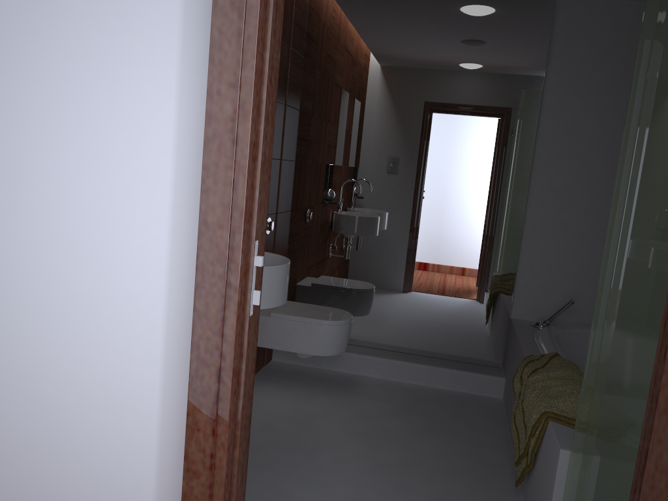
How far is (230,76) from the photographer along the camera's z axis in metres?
0.95

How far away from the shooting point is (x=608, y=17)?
3236mm

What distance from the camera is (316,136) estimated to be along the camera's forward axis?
11.9 ft

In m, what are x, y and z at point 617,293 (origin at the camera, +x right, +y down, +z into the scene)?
(0.81, 0.12, 1.65)

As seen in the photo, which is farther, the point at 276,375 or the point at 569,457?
the point at 276,375

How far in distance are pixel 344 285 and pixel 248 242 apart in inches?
107

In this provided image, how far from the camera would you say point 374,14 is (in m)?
3.48

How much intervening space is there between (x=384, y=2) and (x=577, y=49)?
1.15 metres

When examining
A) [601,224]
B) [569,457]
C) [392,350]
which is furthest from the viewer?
[392,350]

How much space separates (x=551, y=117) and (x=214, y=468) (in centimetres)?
299

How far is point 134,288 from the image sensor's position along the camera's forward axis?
1090 mm

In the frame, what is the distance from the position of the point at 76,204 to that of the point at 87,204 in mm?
22

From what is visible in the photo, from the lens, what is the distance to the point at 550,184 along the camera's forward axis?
3.41 metres

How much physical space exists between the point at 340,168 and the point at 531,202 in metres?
1.18

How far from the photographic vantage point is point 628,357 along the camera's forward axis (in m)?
1.48

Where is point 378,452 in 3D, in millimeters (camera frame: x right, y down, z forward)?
(201, 920, 2636)

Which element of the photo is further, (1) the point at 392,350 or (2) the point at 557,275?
(1) the point at 392,350

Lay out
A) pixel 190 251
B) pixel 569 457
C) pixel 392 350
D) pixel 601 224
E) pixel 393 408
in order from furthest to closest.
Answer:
pixel 392 350 > pixel 601 224 > pixel 393 408 > pixel 569 457 > pixel 190 251

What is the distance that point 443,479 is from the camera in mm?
2453

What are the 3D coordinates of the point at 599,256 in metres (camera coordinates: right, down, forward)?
(1.56, 0.04, 3.40)

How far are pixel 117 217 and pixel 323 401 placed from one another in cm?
227

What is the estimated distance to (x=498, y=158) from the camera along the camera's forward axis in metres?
3.43

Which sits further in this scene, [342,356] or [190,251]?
[342,356]
